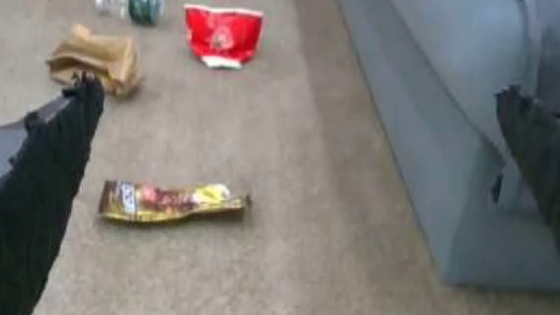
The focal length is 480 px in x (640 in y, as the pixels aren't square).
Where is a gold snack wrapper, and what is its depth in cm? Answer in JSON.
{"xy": [133, 203], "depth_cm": 66.5}
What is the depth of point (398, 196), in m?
0.751
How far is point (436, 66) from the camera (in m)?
0.605
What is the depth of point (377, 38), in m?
0.914
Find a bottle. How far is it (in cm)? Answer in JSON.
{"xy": [142, 3], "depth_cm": 108.5}
